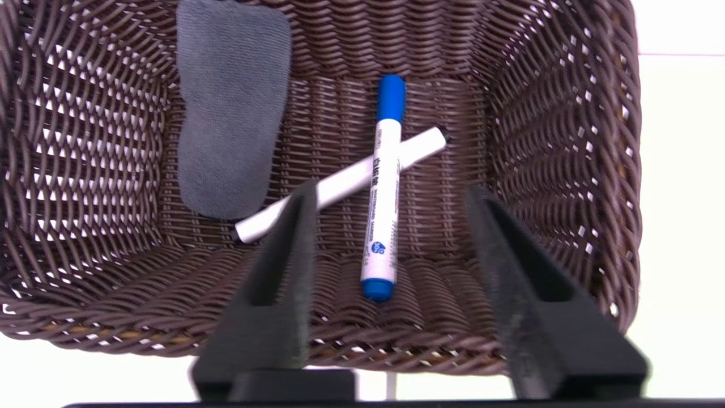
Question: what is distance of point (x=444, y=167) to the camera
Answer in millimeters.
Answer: 252 mm

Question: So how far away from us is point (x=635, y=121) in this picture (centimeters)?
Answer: 15.6 cm

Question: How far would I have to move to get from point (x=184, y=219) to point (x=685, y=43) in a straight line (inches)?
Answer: 15.1 in

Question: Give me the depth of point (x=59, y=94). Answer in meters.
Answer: 0.198 m

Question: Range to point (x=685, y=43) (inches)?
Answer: 10.5 in

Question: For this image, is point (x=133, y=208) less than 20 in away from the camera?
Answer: yes

